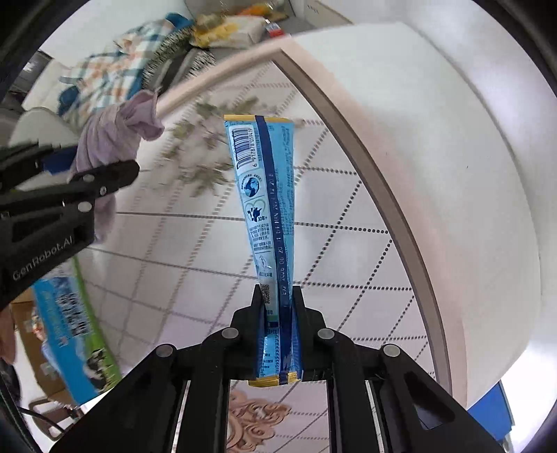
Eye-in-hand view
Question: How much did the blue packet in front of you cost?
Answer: I can't tell what the blue packet cost from this photo.

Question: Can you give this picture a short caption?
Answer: Robot grippers above a table

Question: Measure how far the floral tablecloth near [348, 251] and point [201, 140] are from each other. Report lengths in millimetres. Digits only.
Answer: 177

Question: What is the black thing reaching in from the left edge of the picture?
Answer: Another robot gripper

